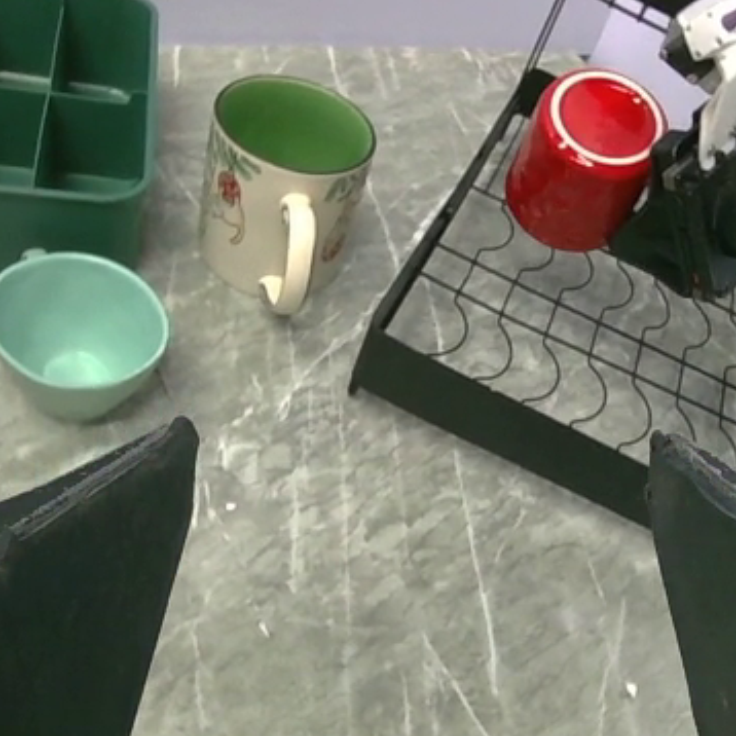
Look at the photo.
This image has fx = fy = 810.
In this image, should the gripper shift left or right to widen the gap between itself and the small teal cup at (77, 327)?
=> Right
With the red mug as the goal, is the required motion of the small teal cup to the left or to the right in the image?
=> Right
With the red mug as the fixed target, is the small teal cup moved down or up in the image?
=> Up
